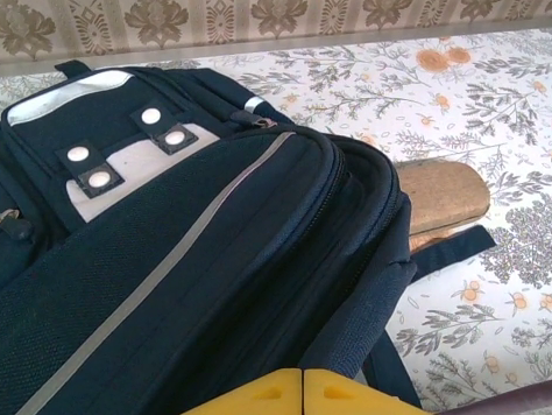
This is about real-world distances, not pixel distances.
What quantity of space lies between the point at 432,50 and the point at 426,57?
1.7 centimetres

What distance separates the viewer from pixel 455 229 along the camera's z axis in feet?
1.413

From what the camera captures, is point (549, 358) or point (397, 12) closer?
point (549, 358)

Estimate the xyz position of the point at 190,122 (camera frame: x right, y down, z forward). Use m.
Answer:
(-0.066, -0.065, 0.358)

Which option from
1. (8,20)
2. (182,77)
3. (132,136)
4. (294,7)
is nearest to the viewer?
(132,136)

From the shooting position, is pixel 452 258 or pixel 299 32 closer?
pixel 452 258

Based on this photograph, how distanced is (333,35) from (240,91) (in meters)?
0.250

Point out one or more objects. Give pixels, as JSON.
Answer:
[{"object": "bag", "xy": [185, 247]}]

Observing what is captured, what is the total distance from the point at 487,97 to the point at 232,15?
0.317m

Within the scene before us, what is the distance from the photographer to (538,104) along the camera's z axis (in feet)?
1.760

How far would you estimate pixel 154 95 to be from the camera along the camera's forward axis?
0.376 meters

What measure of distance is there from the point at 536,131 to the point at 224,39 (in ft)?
1.265

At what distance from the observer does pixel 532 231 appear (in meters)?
0.440

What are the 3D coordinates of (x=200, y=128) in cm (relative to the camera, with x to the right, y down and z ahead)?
(-5.8, -6.0, 35.4)

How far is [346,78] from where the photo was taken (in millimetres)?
529

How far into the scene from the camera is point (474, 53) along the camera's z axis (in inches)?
22.58

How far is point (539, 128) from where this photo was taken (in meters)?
0.515

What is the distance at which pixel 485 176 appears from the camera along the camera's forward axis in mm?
472
